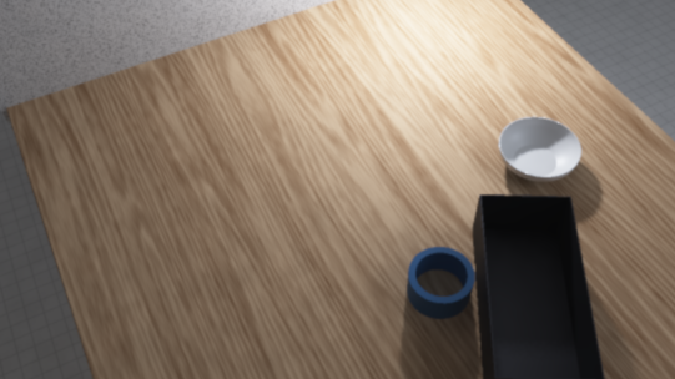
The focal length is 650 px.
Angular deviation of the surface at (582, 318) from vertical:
0°
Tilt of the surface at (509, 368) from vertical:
90°
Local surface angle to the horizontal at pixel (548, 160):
1°
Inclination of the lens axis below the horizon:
51°
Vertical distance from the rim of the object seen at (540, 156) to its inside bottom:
4 centimetres
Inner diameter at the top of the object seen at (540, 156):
13 centimetres
